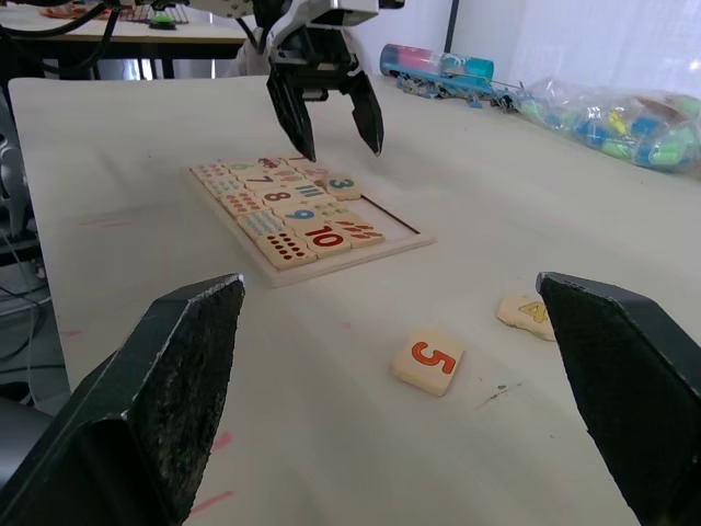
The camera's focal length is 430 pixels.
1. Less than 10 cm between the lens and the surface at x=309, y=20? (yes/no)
no
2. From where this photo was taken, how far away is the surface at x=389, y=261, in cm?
28.3
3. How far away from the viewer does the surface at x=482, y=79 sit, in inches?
35.1
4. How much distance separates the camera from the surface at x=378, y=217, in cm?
33.6
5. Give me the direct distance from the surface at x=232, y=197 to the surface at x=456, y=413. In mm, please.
238
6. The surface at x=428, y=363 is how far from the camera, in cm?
20.3
